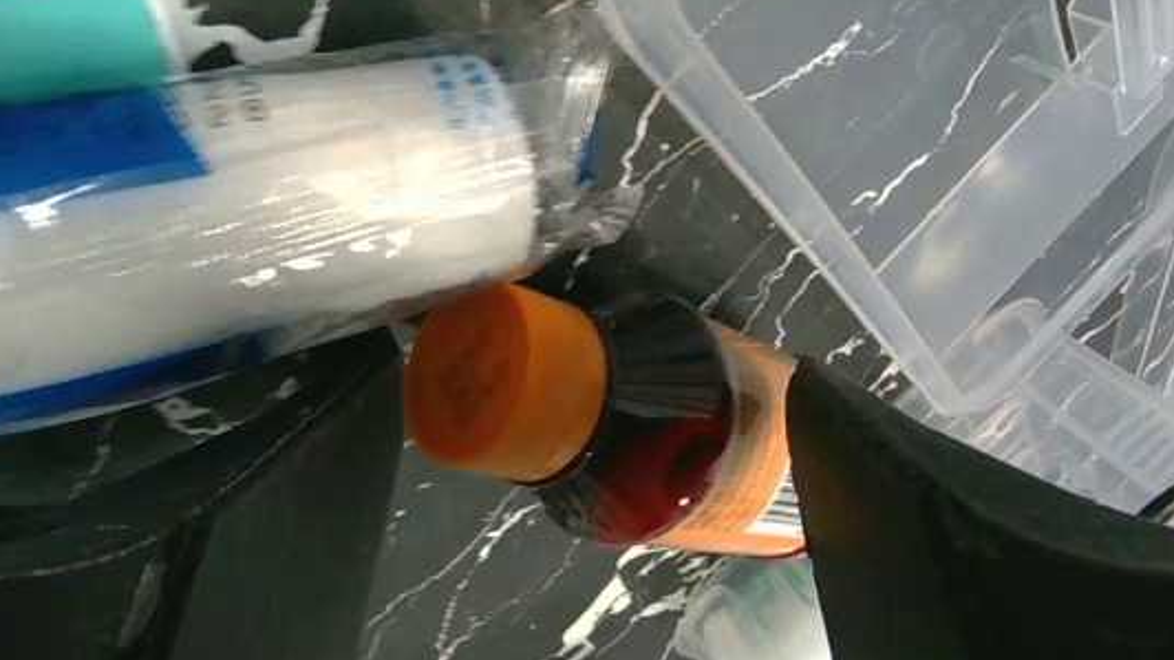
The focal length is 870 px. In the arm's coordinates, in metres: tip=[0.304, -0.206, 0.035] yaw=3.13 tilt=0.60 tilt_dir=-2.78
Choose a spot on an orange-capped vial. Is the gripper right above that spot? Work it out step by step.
Orange-capped vial: at (632, 411)
Going straight down, the gripper lands at: (589, 374)
Offset right in the image: about -0.003 m
Offset up in the image: about 0.008 m (measured in the arm's xy plane; from this camera angle, the point appears below the landing spot)
Image right, in the arm's axes = (cos(yaw), sin(yaw)) = (cos(3.13), sin(3.13)) = (-1.000, 0.012)
Image up, in the arm's axes = (-sin(yaw), cos(yaw)) = (-0.012, -1.000)
Move = offset right * image right + offset up * image up = -0.003 * (-1.000, 0.012) + 0.008 * (-0.012, -1.000) = (0.003, -0.008) m
Target = tip + move = (0.304, -0.206) + (0.003, -0.008) = (0.307, -0.214) m
Distance to move = sqrt(0.003^2 + (-0.008)^2) = 0.009 m
Lined up (within 0.02 m)? 0.009 < 0.02, so yes
